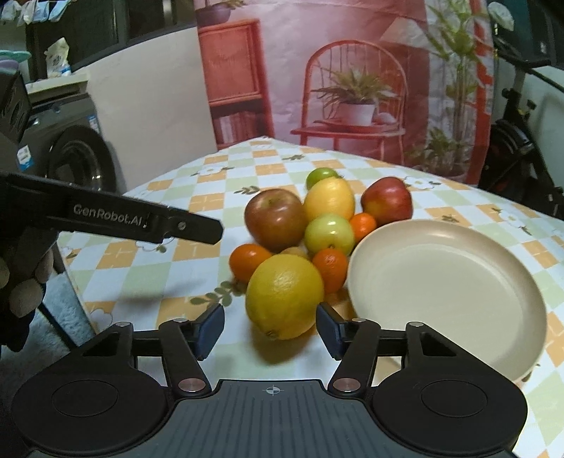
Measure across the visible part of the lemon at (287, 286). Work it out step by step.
Actual size ≈ 5.9 cm
Opposite edges: (269, 337), (298, 256)
Apparent size = √((298 - 269)² + (337 - 256)²) = 86 px
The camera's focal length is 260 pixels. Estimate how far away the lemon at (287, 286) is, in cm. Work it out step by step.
Depth = focal length × actual size / apparent size = 260 × 5.9 / 86 = 17.8 cm
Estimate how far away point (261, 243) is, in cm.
25.2
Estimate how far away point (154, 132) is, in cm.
111.1
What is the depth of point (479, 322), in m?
0.163
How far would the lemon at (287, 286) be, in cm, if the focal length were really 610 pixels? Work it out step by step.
Depth = focal length × actual size / apparent size = 610 × 5.9 / 86 = 41.8 cm
